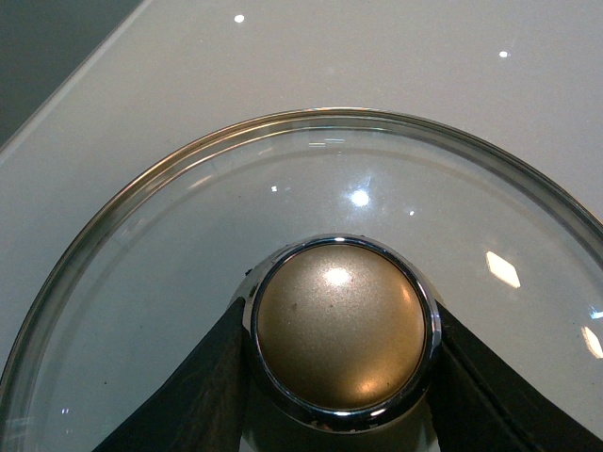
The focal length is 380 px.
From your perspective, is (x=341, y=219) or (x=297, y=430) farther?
(x=341, y=219)

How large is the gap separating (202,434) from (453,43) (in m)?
0.256

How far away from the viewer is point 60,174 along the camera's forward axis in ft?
0.663

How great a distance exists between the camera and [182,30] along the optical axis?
0.877 feet

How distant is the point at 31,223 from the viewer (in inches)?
7.25

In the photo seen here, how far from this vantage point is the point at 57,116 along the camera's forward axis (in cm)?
23.0

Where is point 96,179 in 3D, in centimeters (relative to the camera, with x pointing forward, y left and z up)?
(19.6, 10.7, 2.8)

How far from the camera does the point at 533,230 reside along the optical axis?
16.3 centimetres

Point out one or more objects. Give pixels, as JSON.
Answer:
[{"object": "glass lid", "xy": [170, 264]}]

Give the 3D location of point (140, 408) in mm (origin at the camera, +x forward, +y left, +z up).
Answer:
(63, 27, -29)

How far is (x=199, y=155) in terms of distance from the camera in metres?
0.191

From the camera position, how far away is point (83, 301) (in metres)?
0.156

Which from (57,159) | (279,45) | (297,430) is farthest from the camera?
(279,45)

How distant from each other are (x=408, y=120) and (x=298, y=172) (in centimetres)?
6.4

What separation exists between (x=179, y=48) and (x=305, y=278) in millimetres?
231

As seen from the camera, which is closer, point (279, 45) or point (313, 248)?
point (313, 248)

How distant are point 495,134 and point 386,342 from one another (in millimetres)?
153

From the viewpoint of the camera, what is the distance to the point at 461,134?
189 millimetres
